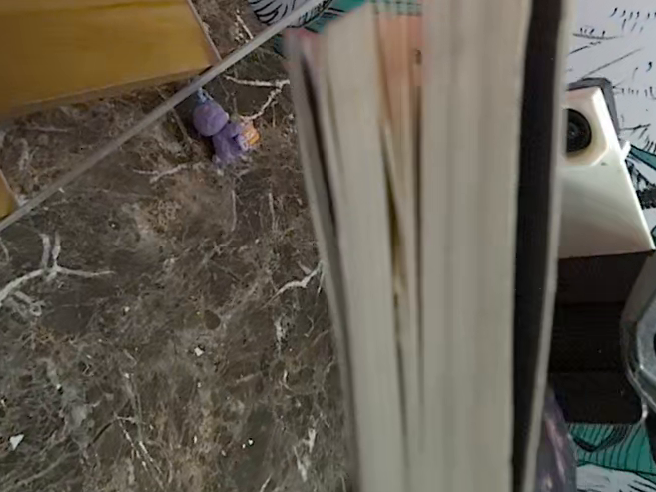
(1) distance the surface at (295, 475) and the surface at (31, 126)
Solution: 33.4 cm
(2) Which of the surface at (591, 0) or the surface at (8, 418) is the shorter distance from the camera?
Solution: the surface at (8, 418)
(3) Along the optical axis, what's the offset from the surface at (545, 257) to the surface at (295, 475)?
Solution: 55.0 cm
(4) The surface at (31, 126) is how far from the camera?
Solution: 53.1 cm
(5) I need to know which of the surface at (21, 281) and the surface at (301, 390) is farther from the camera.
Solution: the surface at (301, 390)
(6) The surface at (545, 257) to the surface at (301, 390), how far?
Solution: 60.3 cm
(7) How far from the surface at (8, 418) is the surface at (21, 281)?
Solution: 8.0 cm
